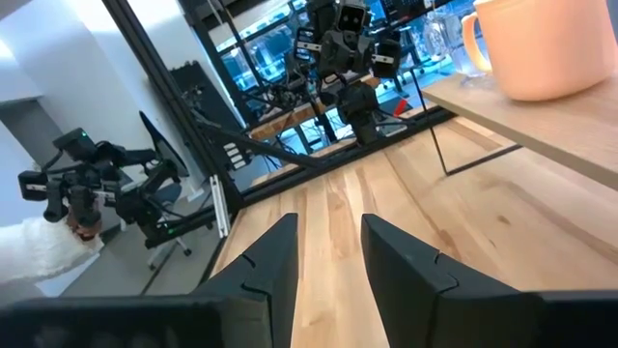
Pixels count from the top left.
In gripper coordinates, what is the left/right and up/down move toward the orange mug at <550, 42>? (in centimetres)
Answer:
right 16.0 cm, then up 6.5 cm
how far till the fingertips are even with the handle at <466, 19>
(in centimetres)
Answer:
roughly 24.0 cm
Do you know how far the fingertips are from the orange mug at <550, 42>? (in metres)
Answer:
roughly 0.223 m
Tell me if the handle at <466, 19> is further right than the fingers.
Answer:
yes
